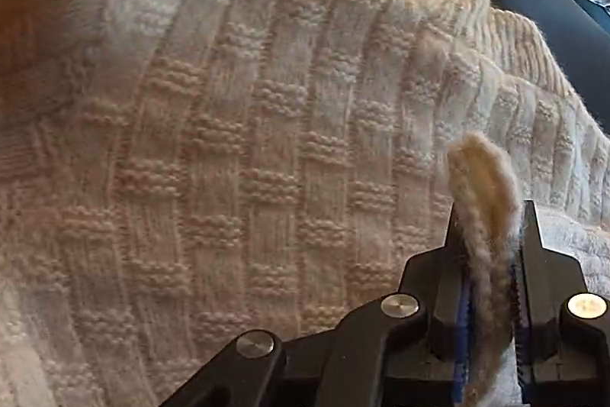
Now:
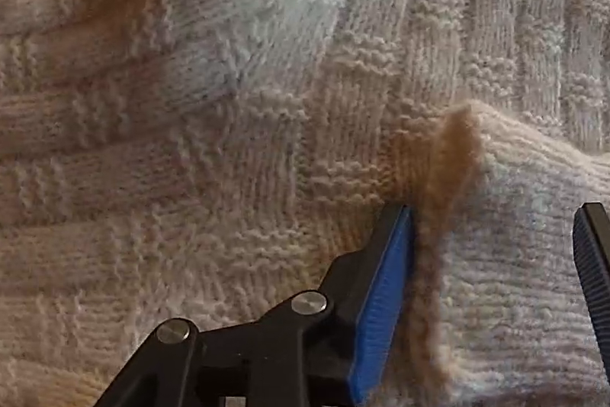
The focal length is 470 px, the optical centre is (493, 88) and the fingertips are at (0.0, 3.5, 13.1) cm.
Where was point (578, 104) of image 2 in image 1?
[367, 129]
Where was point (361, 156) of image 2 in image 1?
[164, 157]
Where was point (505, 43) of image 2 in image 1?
[299, 72]
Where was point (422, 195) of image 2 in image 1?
[213, 193]
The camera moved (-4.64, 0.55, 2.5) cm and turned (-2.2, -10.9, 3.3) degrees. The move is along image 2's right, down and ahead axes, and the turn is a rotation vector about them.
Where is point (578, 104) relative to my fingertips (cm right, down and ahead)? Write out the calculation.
In image 1: (367, 129)
Lens distortion: small
Without the rotation = (367, 129) rotated by (2.2, 10.9, -3.3) degrees = (461, 114)
Parallax in x = 461 - 578 = -117 px
Pixels from centre = 461 - 493 = -32 px
Depth = (focal length × move right - pixels from centre × move ahead) / parallax = (470 × (-4.64) - (-32) × 2.5) / (-117) = (-2180.8 - (-80)) / (-117) = -2100.8 / (-117) = 18.0 cm
Right of the camera = (x - centre x) × depth / focal length = (578 - 493) × 18.0 / 470 = 3.3 cm
Down from the camera = (y - centre y) × depth / focal length = (104 - 88) × 18.0 / 470 = 0.6 cm
Offset = (right, down, depth) - fingertips = (3.3, 0.6, 18.0) - (0.0, 3.5, 13.1) = (3.3, -2.9, 4.9) cm
Between the fingers? no
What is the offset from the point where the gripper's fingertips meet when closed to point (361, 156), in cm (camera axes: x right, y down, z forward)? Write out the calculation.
In image 1: (164, 157)
Lens distortion: too large to triangulate
Depth by eye ≈ 11.8 cm
Right of the camera ≈ -3.5 cm
Down from the camera ≈ 1.8 cm
Offset = (right, down, depth) - fingertips = (-3.5, 1.8, 11.8) - (0.0, 3.5, 13.1) = (-3.5, -1.7, -1.3) cm
Between the fingers? no
